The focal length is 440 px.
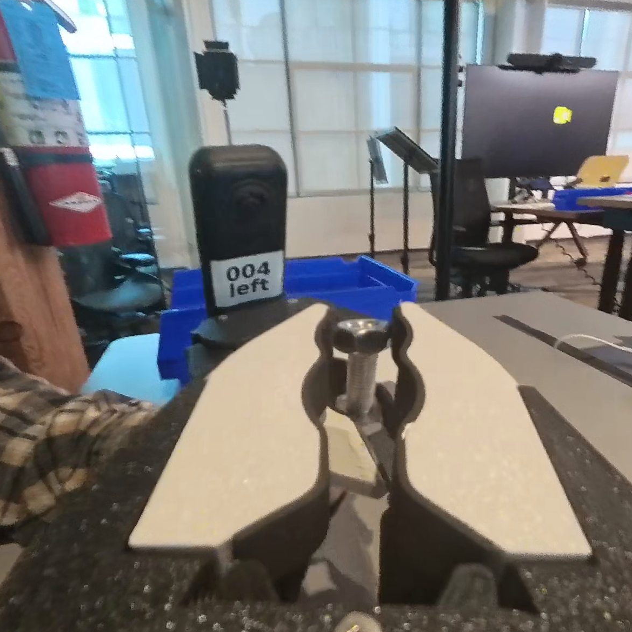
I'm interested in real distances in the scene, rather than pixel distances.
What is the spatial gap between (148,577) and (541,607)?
0.052 m

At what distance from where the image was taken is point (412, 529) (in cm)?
6.7

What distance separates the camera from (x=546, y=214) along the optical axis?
230.3 cm

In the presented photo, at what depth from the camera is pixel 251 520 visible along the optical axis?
65 millimetres

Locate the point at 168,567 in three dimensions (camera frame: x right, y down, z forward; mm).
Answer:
(-20, 35, 60)

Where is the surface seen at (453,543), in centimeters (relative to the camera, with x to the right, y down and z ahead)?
(2.1, 3.5, 6.2)

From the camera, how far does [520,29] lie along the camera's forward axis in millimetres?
4790

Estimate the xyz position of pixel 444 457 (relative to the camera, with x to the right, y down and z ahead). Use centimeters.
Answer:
(2.3, 2.6, 7.3)

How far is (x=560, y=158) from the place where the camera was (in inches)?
166.23

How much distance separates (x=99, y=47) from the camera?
428.7cm

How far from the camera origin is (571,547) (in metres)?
0.057

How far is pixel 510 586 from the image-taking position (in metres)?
0.056

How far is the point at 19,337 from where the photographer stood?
0.681m
